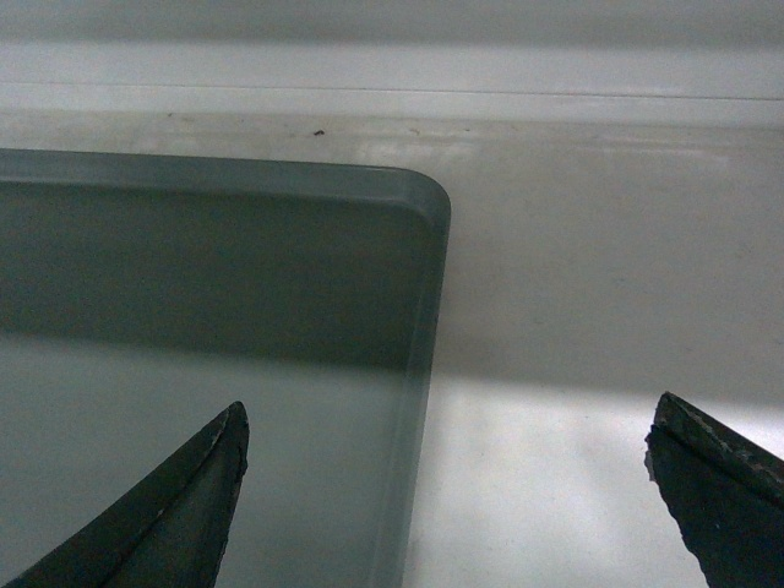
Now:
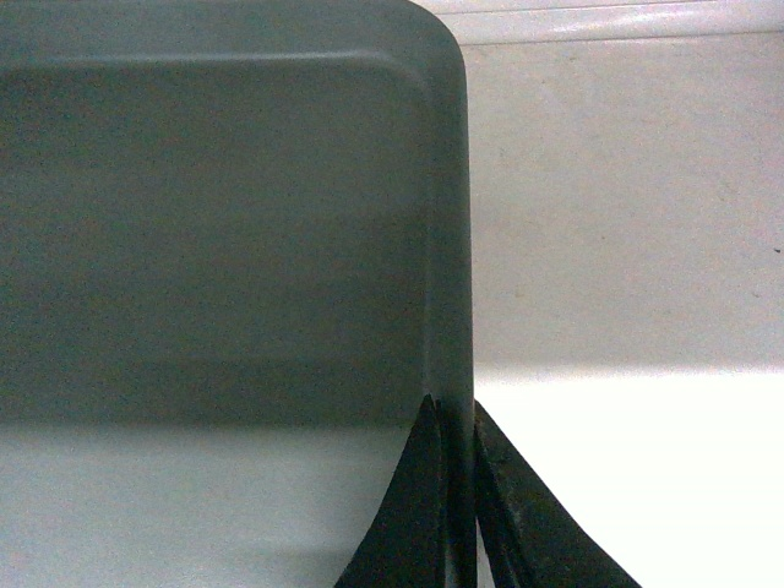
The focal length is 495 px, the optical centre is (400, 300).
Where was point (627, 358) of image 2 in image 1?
[636, 387]
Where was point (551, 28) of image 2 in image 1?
[568, 109]
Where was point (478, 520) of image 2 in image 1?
on the gripper
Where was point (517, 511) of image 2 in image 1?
on the gripper
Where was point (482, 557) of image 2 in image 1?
on the gripper
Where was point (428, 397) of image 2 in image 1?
on the gripper
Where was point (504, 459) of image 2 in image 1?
on the gripper
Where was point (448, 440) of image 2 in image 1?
on the gripper
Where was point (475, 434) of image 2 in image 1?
on the gripper
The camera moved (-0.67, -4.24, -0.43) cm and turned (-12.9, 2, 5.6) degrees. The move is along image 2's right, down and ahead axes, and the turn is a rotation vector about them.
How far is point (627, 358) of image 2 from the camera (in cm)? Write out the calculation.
In image 1: (636, 387)
Lens distortion: small
Corrected for the turn = (636, 387) rotated by (12.9, -2, -5.6) degrees = (615, 252)
Disparity in y = 252 − 358 = -106 px
Pixels from centre = 252 − 300 = -48 px
Depth = (focal length × move down − pixels from centre × move ahead) / disparity = (495 × (-4.24) − (-48) × (-0.43)) / (-106) = (-2098.8 − 20.64) / (-106) = -2119.44 / (-106) = 20.0 cm
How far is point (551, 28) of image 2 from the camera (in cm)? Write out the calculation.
In image 1: (568, 109)
Lens distortion: small
Corrected for the turn = (568, 109) rotated by (12.9, -2, -5.6) degrees = (542, -48)
Disparity in y = -48 − 28 = -76 px
Pixels from centre = -48 − 300 = -348 px
Depth = (focal length × move down − pixels from centre × move ahead) / disparity = (495 × (-4.24) − (-348) × (-0.43)) / (-76) = (-2098.8 − 149.64) / (-76) = -2248.44 / (-76) = 29.6 cm
